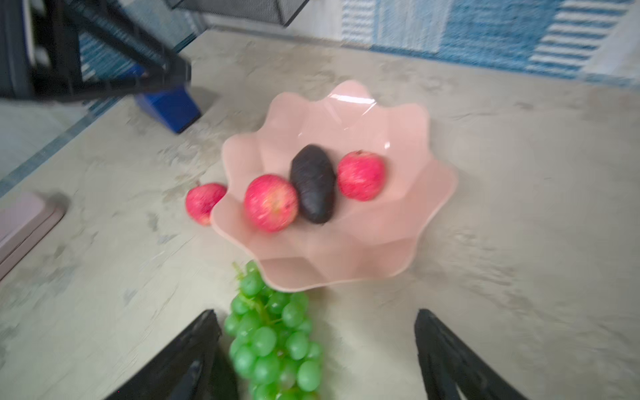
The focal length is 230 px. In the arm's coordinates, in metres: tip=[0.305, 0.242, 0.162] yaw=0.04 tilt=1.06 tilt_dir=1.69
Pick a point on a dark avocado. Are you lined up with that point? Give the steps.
Dark avocado: at (312, 178)
Spot straight below the gripper: (337, 343)
Gap right in the picture ~ -0.014 m
Gap up in the picture ~ 0.141 m
Picture right, in the arm's axes = (cos(yaw), sin(yaw)) = (cos(0.04), sin(0.04)) = (0.999, 0.040)
Picture up, in the arm's axes = (-sin(yaw), cos(yaw)) = (-0.040, 0.999)
Move = gap right * picture right + gap up * picture up = -0.014 * (0.999, 0.040) + 0.141 * (-0.040, 0.999) = (-0.020, 0.140) m
New position = tip + move = (0.305, 0.242) + (-0.020, 0.140) = (0.285, 0.382) m
Length of the move = sqrt((-0.020)**2 + 0.140**2) = 0.141 m
Lined up (within 0.02 m)? 0.141 >= 0.02, so no
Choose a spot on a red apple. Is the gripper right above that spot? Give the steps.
Red apple: at (270, 196)
Spot straight below the gripper: (337, 343)
Gap right in the picture ~ -0.053 m
Gap up in the picture ~ 0.112 m
Picture right, in the arm's axes = (cos(yaw), sin(yaw)) = (cos(0.04), sin(0.04)) = (0.999, 0.040)
Picture up, in the arm's axes = (-sin(yaw), cos(yaw)) = (-0.040, 0.999)
Move = gap right * picture right + gap up * picture up = -0.053 * (0.999, 0.040) + 0.112 * (-0.040, 0.999) = (-0.057, 0.110) m
New position = tip + move = (0.305, 0.242) + (-0.057, 0.110) = (0.248, 0.352) m
Length of the move = sqrt((-0.057)**2 + 0.110**2) = 0.124 m
Lined up (within 0.02 m)? 0.124 >= 0.02, so no
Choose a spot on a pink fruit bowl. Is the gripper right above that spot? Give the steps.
Pink fruit bowl: at (363, 246)
Spot straight below the gripper: (337, 343)
Gap right in the picture ~ 0.034 m
Gap up in the picture ~ 0.079 m
Picture right, in the arm's axes = (cos(yaw), sin(yaw)) = (cos(0.04), sin(0.04)) = (0.999, 0.040)
Picture up, in the arm's axes = (-sin(yaw), cos(yaw)) = (-0.040, 0.999)
Move = gap right * picture right + gap up * picture up = 0.034 * (0.999, 0.040) + 0.079 * (-0.040, 0.999) = (0.031, 0.080) m
New position = tip + move = (0.305, 0.242) + (0.031, 0.080) = (0.336, 0.322) m
Length of the move = sqrt(0.031**2 + 0.080**2) = 0.086 m
Lined up (within 0.02 m)? 0.086 >= 0.02, so no
